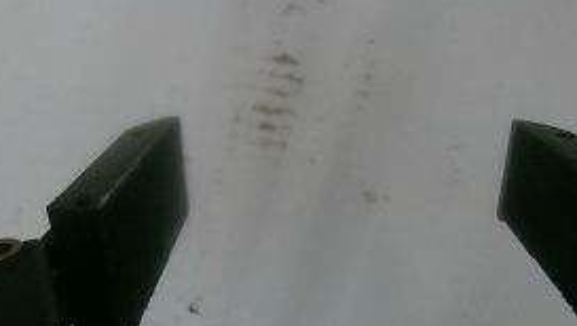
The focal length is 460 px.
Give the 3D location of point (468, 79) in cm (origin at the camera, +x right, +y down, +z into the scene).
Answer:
(10.8, -5.0, 27.1)

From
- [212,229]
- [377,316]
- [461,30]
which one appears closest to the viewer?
[461,30]

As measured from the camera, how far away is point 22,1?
335 mm

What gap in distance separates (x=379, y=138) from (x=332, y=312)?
11.5 centimetres

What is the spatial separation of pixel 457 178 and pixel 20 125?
0.311 m

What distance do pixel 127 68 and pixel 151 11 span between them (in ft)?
0.141

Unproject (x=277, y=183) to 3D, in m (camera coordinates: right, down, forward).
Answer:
(-0.007, 0.013, 0.301)

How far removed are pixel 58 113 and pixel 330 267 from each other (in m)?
0.223

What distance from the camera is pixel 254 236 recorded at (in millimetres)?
308

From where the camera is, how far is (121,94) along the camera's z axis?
322 mm

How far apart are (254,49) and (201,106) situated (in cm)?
5.3

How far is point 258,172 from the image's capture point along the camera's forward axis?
11.96 inches

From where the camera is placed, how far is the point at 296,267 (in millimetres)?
303

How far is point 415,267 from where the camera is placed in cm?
28.6

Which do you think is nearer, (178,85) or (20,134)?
(178,85)

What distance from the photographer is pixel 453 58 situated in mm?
271

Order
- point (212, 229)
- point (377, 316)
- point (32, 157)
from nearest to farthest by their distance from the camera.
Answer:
point (377, 316) → point (212, 229) → point (32, 157)

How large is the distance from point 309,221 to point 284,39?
11.9cm

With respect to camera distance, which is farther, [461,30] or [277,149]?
[277,149]

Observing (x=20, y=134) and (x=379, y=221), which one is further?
(x=20, y=134)

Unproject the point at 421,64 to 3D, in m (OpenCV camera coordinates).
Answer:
(0.082, -0.060, 0.276)

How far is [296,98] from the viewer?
29.4 centimetres

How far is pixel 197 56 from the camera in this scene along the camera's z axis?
12.10 inches
